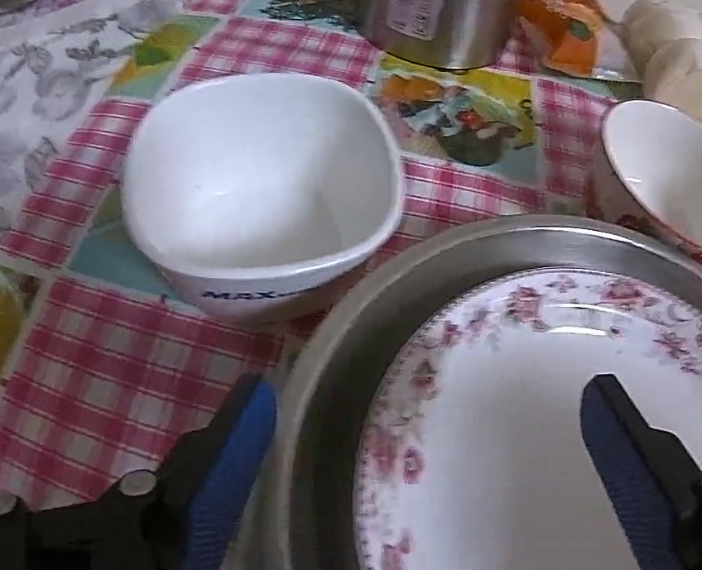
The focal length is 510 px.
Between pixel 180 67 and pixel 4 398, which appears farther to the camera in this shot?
pixel 180 67

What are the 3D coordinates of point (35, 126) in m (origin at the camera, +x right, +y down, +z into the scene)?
(-0.210, -0.096, 0.274)

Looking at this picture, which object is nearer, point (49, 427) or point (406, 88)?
point (49, 427)

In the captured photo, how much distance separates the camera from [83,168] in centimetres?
26.3

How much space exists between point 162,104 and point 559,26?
306mm

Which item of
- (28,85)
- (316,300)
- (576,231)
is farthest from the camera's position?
(28,85)

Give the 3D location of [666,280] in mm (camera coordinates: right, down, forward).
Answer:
(134, 0, 187)

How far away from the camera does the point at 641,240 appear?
0.19 m

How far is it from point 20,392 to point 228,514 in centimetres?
16.9

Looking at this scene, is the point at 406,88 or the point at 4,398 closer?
the point at 4,398

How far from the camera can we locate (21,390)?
19.6 cm

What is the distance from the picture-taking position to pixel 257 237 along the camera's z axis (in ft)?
0.77

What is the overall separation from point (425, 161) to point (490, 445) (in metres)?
0.17

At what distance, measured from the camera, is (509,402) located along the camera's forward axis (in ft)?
0.58

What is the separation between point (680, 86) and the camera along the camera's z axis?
30.9cm

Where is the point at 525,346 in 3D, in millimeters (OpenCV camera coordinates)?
(66, 24, 185)

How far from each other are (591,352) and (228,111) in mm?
193

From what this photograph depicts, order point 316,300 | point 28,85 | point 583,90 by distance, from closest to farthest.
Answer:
point 316,300 → point 28,85 → point 583,90

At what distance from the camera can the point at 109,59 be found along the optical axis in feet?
1.03

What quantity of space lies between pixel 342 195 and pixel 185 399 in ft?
0.39

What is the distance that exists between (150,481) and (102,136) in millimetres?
260

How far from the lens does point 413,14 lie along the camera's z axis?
316 mm

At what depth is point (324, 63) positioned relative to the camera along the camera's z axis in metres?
0.33
